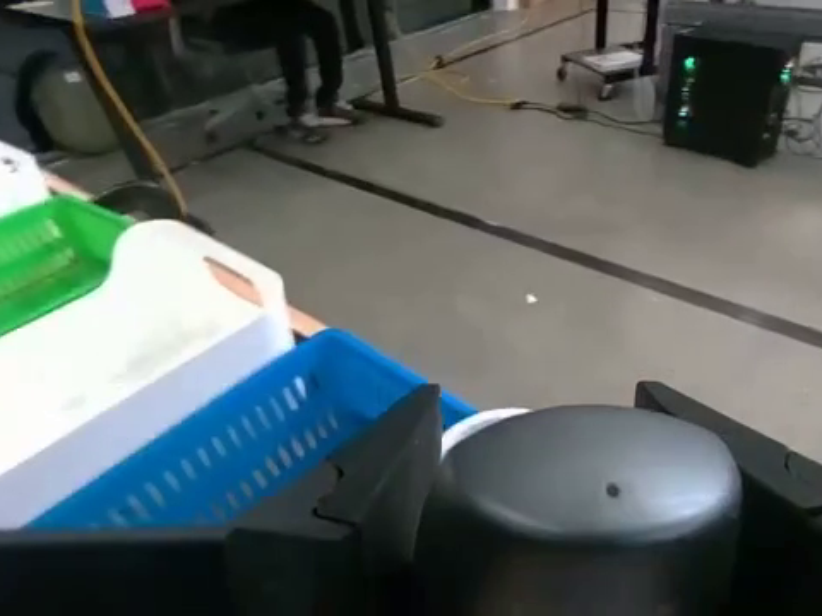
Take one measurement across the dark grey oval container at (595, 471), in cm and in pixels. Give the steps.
True size ≈ 3.7 cm
Edges: (425, 510), (740, 510)
Apparent size = 740 − 425 = 315 px
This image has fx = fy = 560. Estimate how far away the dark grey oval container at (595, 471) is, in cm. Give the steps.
Distance from the camera = focal length × true size ÷ apparent size = 560 × 3.7 ÷ 315 = 6.6 cm
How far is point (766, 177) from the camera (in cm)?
234.4
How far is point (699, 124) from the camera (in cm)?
246.7
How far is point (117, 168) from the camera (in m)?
2.736
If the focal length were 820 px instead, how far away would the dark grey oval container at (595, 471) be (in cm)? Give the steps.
Distance from the camera = focal length × true size ÷ apparent size = 820 × 3.7 ÷ 315 = 9.6 cm
